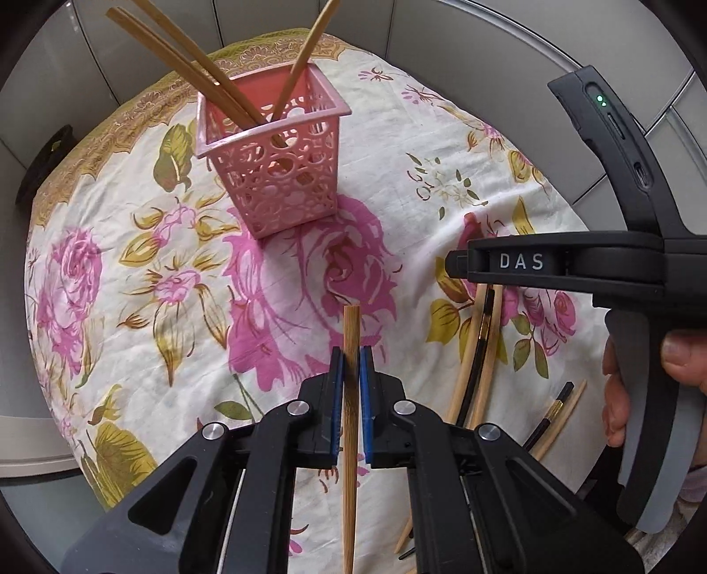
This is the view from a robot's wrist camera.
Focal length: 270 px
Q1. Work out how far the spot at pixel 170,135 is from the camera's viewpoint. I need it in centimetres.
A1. Around 23.0 centimetres.

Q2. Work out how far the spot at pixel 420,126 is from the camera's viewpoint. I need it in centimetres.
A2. Around 25.0 centimetres.

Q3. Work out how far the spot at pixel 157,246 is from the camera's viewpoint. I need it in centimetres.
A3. Around 19.2 centimetres.

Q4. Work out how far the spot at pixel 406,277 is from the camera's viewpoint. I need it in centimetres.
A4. Around 19.6 centimetres.

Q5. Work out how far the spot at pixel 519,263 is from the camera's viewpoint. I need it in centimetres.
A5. Around 8.8 centimetres.

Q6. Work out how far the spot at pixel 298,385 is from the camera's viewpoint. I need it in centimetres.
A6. Around 16.9 centimetres.

